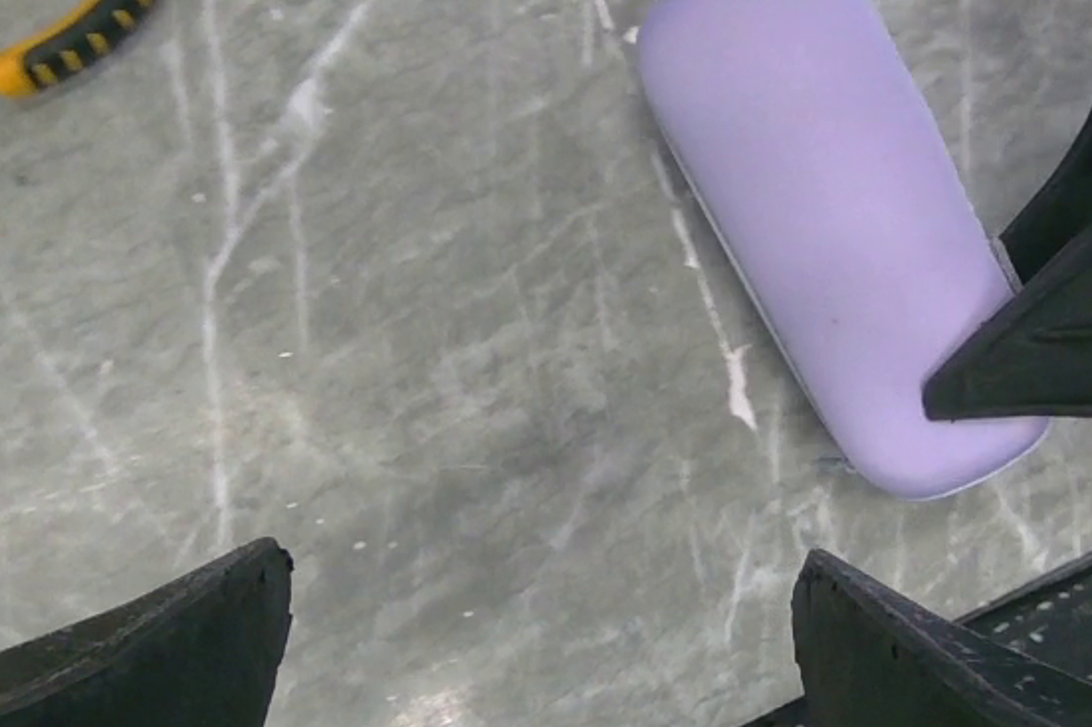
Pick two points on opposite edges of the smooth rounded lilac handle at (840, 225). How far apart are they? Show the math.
True size: about 6.8 cm
Endpoints: (743, 277), (953, 166)
Size in pixels = sqrt((953 - 743)^2 + (277 - 166)^2) = 238 px
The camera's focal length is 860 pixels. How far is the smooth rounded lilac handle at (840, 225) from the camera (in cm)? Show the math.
Depth = focal length * true size / size in pixels = 860 * 6.8 / 238 = 24.6 cm
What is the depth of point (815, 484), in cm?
33.0
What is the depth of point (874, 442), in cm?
26.9
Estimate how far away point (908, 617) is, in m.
0.11
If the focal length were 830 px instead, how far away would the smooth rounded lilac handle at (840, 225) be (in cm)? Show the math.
Depth = focal length * true size / size in pixels = 830 * 6.8 / 238 = 23.7 cm
